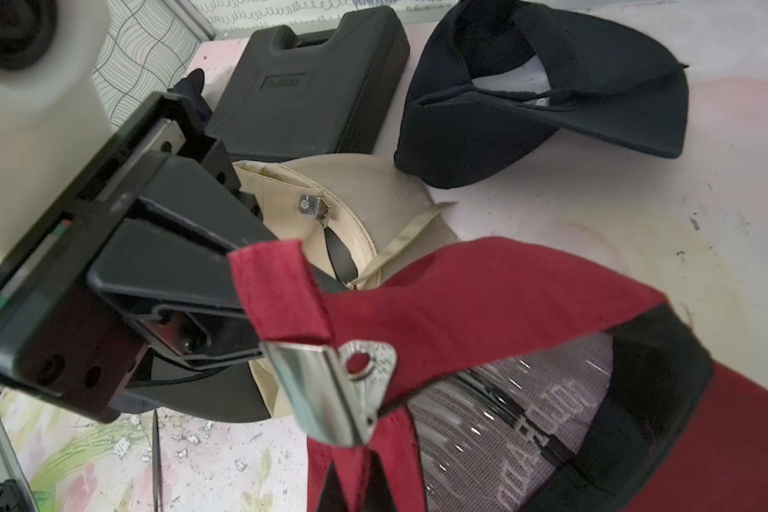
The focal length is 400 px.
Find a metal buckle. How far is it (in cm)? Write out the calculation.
Pixel: (327, 388)
Endpoints: (329, 345), (331, 445)
Apparent size = sqrt((331 - 329)^2 + (445 - 345)^2) = 100 px
Actual size: about 1.9 cm
Distance = focal length * actual size / apparent size = 400 * 1.9 / 100 = 7.6 cm
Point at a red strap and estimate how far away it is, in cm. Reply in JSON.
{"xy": [278, 296], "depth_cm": 7.2}
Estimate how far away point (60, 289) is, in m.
0.103
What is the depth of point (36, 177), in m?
0.109
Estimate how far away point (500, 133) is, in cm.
28.2
